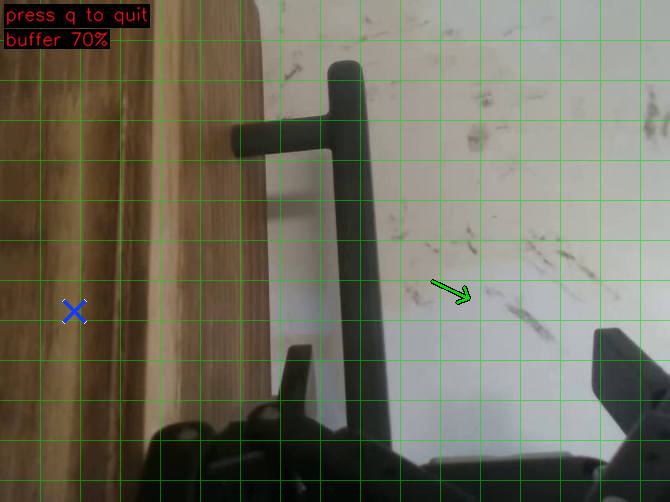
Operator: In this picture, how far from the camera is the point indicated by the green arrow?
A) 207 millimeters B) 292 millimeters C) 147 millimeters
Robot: B
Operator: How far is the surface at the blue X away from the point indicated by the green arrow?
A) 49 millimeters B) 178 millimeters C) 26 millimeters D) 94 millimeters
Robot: B
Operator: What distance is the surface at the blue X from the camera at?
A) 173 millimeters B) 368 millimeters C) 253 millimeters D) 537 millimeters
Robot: A
